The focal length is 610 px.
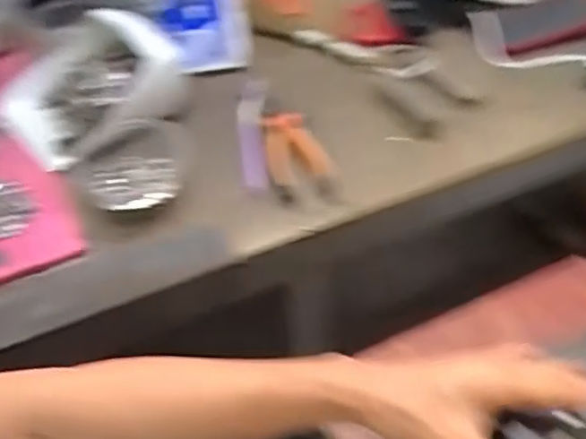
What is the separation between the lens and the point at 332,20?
0.870 metres

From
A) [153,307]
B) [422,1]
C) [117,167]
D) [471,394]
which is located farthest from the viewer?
[422,1]

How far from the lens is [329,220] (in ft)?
1.920

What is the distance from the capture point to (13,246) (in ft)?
1.832

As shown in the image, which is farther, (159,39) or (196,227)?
(159,39)

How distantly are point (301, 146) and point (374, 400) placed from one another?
0.315 metres

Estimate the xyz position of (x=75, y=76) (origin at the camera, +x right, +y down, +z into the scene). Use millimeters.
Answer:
(-236, -155, 662)

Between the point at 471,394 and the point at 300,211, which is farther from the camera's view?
the point at 300,211

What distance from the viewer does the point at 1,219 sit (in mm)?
562

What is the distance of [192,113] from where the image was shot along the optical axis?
644mm

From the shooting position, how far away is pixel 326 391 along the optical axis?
1.222 feet

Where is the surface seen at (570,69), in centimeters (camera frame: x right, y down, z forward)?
(31.5, -17.1, 69.4)

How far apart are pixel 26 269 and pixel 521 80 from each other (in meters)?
0.569

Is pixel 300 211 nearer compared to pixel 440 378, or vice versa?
pixel 440 378

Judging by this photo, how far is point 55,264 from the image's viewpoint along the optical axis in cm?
54.1

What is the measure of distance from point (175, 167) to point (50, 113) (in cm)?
16.7

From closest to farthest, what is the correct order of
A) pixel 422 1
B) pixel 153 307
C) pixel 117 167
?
pixel 153 307 → pixel 117 167 → pixel 422 1

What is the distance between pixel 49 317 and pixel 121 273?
6.7 cm

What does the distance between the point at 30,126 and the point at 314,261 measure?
33.8cm

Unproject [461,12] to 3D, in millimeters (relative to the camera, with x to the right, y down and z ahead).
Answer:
(212, -260, 765)

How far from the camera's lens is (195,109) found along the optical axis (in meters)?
0.650

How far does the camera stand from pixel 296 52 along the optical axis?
79.3cm

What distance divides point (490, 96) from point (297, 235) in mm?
295
